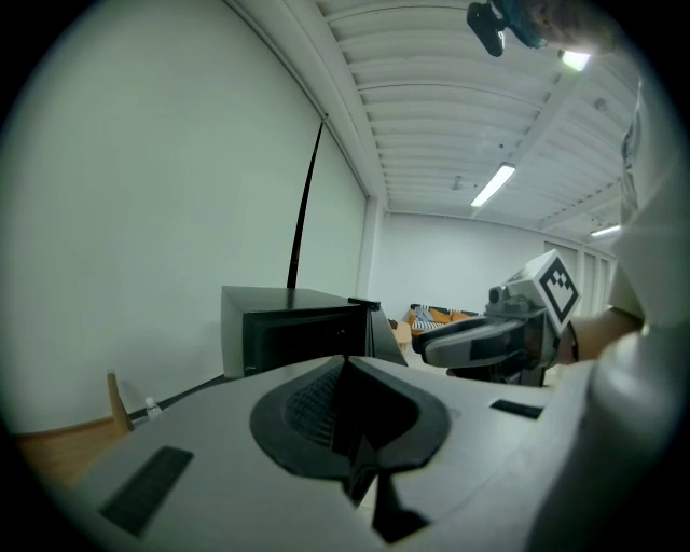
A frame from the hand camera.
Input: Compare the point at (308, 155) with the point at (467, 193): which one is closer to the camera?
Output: point at (308, 155)
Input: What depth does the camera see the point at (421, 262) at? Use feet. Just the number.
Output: 11.8
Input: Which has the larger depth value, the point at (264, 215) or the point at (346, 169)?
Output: point at (346, 169)
